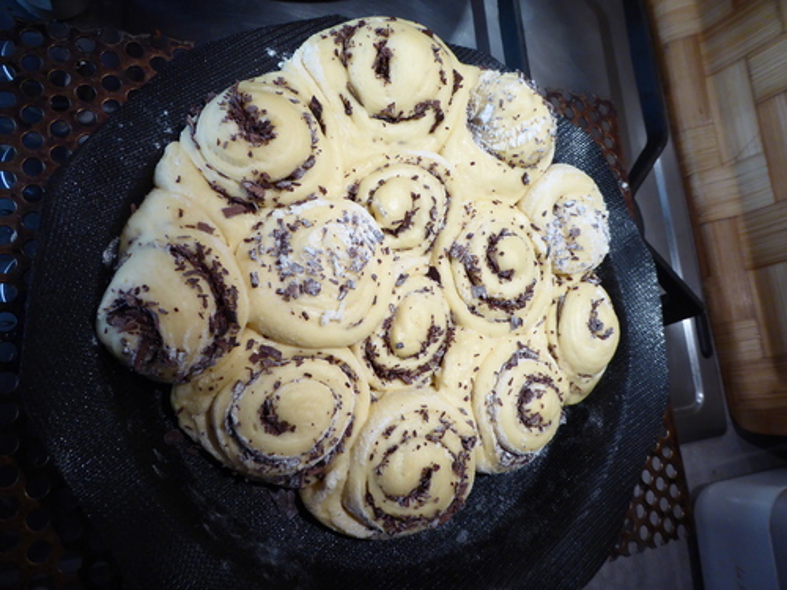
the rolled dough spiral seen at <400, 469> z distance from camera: 40.4 cm
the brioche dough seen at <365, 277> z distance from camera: 40.3 cm
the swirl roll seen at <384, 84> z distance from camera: 41.6 cm
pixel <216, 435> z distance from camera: 39.0 cm
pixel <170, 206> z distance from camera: 38.8 cm
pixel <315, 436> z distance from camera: 39.2 cm
